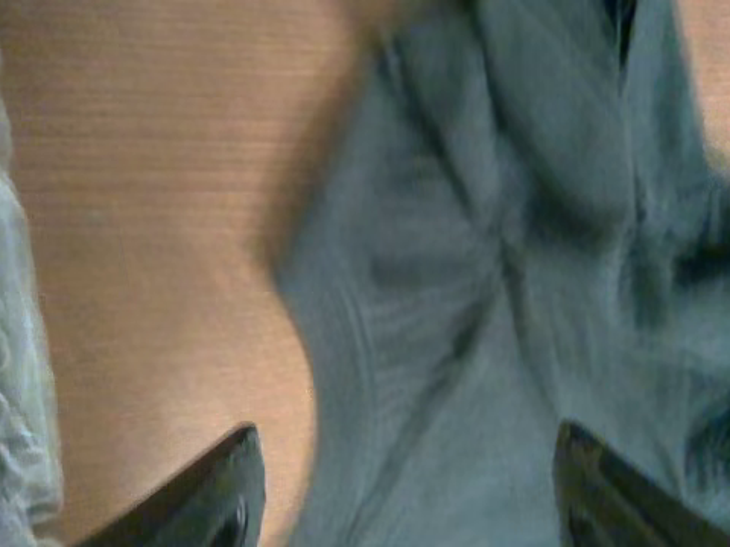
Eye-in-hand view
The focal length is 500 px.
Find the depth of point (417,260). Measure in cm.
Roughly 20.9 cm
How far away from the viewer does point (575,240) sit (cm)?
Roughly 22.1 cm
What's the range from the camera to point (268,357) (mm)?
Roughly 207 mm
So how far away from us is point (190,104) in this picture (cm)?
Roughly 18.2 cm
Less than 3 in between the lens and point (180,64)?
Nope
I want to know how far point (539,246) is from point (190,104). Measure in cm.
Roughly 15.4 cm
